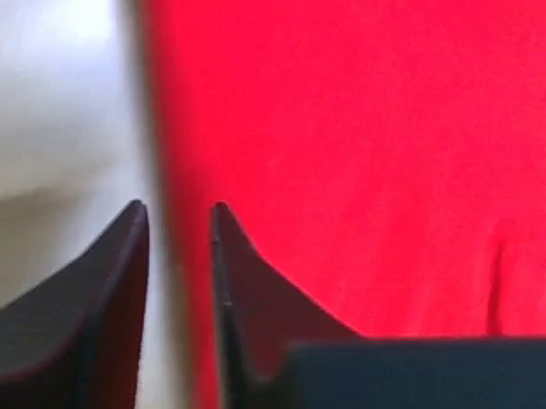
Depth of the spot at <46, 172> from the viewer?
16.3 centimetres

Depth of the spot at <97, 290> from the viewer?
9.5 centimetres

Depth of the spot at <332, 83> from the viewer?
19.2 centimetres

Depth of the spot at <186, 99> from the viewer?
17.2 centimetres

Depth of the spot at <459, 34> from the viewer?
21.6 centimetres

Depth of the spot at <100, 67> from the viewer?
16.5 centimetres

